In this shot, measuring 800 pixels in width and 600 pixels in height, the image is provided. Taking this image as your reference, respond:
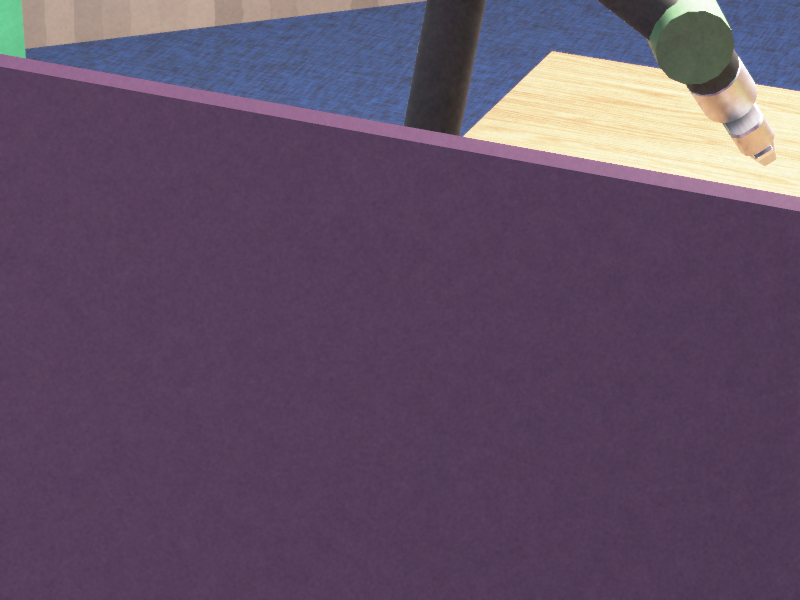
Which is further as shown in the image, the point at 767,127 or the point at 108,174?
the point at 767,127

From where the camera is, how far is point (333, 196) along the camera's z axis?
1.704 metres

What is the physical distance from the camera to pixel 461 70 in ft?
8.678

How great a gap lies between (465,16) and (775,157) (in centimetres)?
38.1

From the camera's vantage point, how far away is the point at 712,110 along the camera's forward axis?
2.640 m

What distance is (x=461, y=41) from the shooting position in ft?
8.618

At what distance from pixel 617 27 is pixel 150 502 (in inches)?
146.66

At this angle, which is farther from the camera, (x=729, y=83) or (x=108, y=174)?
(x=729, y=83)

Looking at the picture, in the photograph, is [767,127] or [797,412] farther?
[767,127]

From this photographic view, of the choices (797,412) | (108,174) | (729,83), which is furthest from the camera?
(729,83)

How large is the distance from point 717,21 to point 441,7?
0.288 m

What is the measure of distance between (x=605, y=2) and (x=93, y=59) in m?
2.911

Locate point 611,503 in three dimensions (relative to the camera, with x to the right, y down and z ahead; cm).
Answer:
(14.3, 13.8, 171.8)

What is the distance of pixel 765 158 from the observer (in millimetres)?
2717

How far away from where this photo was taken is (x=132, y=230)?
1.788 m

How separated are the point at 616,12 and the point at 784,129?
0.589 m

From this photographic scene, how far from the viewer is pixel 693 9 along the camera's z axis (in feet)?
8.280

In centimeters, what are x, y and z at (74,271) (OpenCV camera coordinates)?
(-23.4, -2.1, 182.7)

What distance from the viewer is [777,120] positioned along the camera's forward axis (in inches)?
122.80

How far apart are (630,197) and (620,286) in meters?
0.065

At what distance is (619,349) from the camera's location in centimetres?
166.1

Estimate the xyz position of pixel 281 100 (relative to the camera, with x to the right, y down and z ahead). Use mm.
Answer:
(-240, -404, 5144)

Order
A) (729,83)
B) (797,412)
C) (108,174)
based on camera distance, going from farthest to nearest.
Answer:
(729,83) > (108,174) > (797,412)
